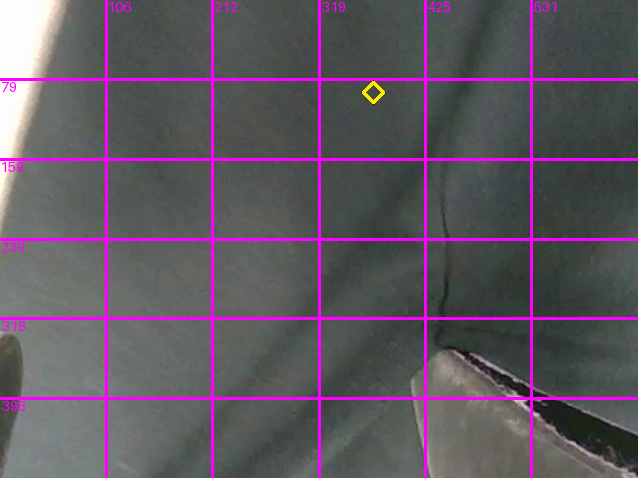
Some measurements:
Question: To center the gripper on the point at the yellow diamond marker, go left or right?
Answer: right

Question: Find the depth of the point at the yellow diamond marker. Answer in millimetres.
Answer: around 140 millimeters

